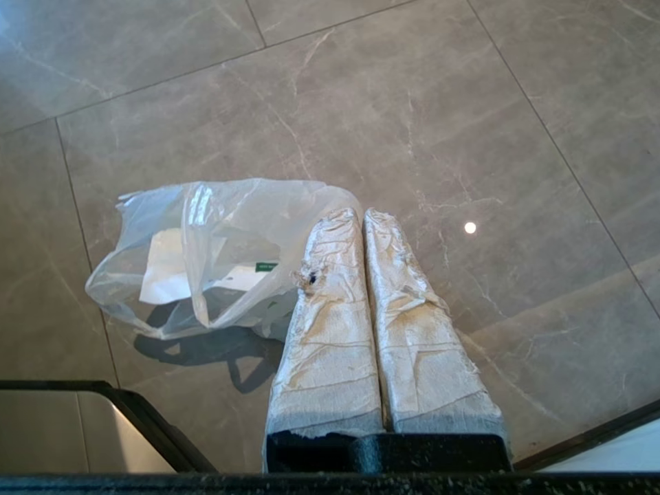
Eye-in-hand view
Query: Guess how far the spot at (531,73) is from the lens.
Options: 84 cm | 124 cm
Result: 84 cm
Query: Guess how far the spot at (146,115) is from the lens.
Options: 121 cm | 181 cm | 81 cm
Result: 81 cm
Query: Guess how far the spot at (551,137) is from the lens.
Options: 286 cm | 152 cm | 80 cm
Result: 80 cm
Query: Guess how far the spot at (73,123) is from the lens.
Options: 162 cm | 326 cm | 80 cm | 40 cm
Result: 80 cm
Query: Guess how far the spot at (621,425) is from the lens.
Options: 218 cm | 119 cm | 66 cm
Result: 66 cm
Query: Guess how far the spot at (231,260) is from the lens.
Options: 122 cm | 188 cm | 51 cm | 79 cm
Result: 51 cm
